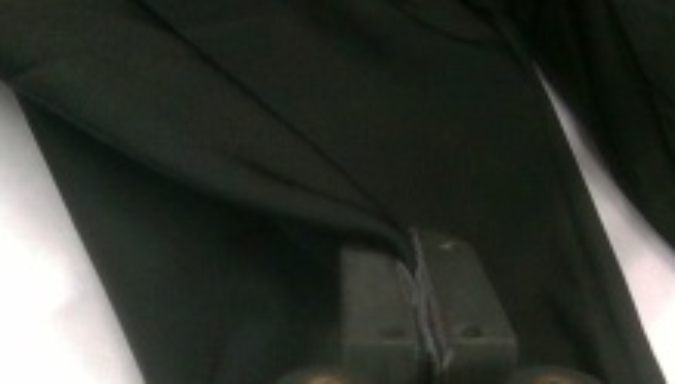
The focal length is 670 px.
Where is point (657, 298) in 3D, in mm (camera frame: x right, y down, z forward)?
(89, 30, 185)

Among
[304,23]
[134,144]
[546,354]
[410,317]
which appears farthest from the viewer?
[304,23]

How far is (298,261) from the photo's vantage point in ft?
0.439

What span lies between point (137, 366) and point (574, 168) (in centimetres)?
13.3

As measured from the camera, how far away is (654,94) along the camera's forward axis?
0.228 metres

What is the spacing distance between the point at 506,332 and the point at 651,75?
0.188 metres

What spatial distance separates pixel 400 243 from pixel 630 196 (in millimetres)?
120

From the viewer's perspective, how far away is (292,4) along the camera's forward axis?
19.0 centimetres

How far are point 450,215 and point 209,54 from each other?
0.074 meters

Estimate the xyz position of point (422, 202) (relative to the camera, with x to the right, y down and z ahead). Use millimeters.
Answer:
(21, 3, 170)

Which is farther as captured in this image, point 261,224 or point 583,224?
point 583,224

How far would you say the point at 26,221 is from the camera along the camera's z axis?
0.137m

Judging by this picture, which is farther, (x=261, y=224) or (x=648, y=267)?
(x=648, y=267)

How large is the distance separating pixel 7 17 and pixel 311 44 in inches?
2.97

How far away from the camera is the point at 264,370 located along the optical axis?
0.112 meters

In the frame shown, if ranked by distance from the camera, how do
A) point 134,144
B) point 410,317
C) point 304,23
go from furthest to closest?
point 304,23
point 134,144
point 410,317

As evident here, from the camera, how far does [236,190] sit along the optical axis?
13.0 centimetres

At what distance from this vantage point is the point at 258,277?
13.0 centimetres

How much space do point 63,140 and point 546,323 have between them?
4.65 inches

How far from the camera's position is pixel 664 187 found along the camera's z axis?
0.668 ft

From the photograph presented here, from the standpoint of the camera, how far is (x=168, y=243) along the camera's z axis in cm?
12.9

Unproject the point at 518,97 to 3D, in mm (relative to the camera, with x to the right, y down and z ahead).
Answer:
(53, -27, 201)

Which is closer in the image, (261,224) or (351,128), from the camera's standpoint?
(261,224)
